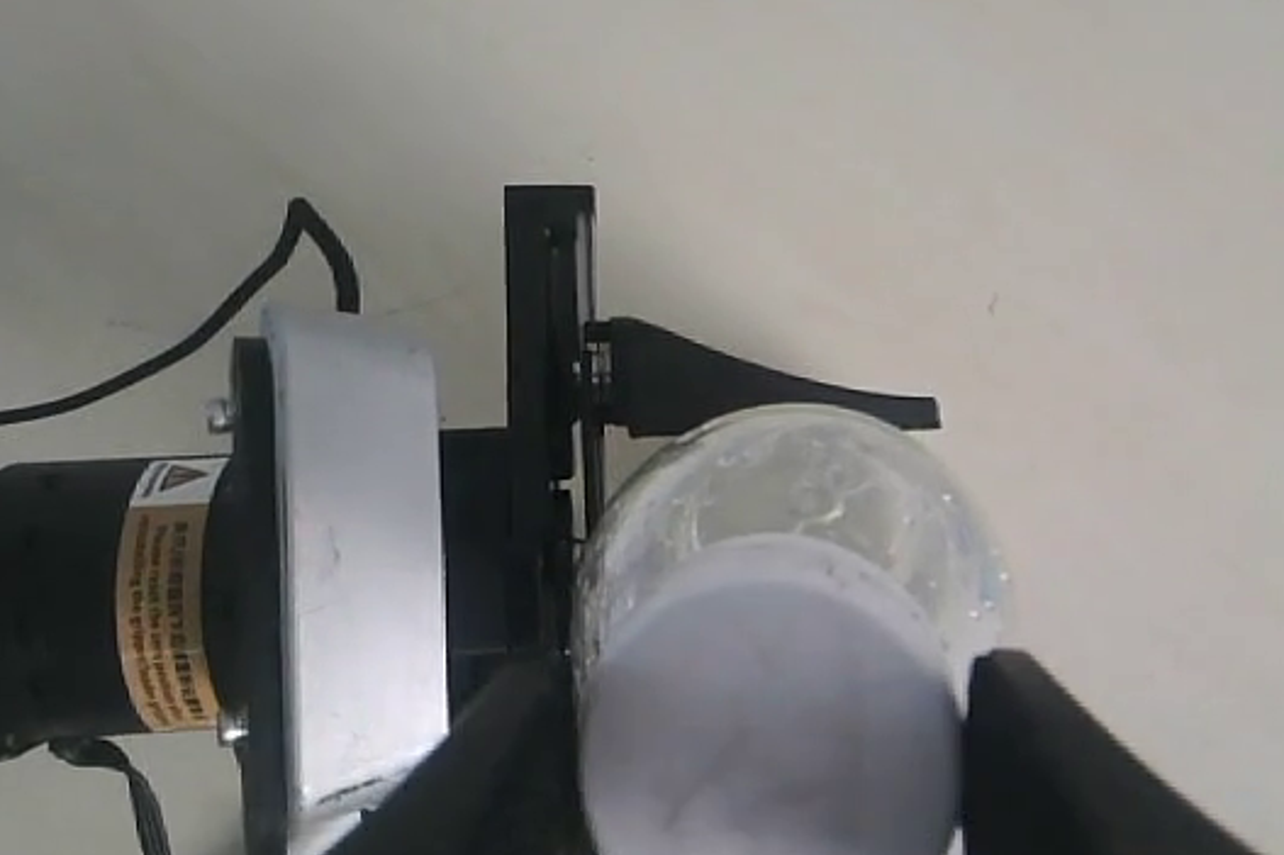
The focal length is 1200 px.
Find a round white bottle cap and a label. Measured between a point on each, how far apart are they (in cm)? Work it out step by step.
Round white bottle cap: pixel (771, 714), depth ~ 10.7 cm
Label: pixel (164, 666), depth ~ 22.9 cm
Gap across the image ~ 11.5 cm
Depth gap = 22.9 - 10.7 = 12.2 cm
Total distance = sqrt(gap across the image**2 + depth gap**2) = sqrt(11.5**2 + 12.2**2) = 16.8 cm
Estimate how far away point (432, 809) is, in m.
0.087
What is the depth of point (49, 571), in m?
0.226
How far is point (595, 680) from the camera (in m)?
0.108
